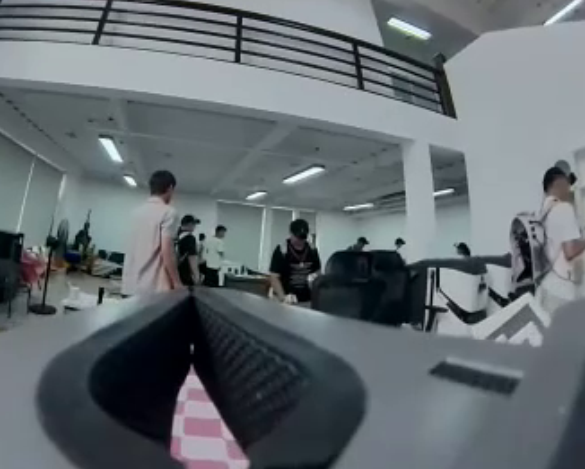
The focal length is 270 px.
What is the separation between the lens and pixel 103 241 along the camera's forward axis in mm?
5083

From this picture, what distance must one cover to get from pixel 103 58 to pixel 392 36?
19.052 ft

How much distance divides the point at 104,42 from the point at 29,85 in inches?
36.92

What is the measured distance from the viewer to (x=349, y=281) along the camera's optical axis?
5.486 feet

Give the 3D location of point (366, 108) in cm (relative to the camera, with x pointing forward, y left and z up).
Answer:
(284.4, -87.0, 128.3)

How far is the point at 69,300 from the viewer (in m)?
1.722

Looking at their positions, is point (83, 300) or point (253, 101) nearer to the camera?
point (83, 300)

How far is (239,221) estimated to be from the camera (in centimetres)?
659.3

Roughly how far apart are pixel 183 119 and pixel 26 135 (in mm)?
2948

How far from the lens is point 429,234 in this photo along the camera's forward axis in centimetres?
319.0

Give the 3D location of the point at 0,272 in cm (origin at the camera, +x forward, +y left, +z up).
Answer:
(231.1, 364.6, -83.4)

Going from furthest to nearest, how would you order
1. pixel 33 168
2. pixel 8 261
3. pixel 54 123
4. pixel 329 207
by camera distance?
pixel 329 207 → pixel 33 168 → pixel 54 123 → pixel 8 261

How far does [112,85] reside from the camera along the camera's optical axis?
1714 millimetres

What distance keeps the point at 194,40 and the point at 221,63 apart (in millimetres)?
554

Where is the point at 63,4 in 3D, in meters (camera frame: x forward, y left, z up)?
(1.495, 2.338, 2.469)

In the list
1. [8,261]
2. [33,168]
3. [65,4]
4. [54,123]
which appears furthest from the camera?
[33,168]

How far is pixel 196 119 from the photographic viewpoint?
2.995 m

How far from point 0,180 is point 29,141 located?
0.895 meters

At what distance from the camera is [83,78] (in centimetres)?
158.7

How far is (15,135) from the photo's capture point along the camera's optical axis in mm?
2462

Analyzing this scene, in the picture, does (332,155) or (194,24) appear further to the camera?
(332,155)

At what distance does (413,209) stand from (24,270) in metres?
5.416

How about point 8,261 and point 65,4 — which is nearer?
point 65,4
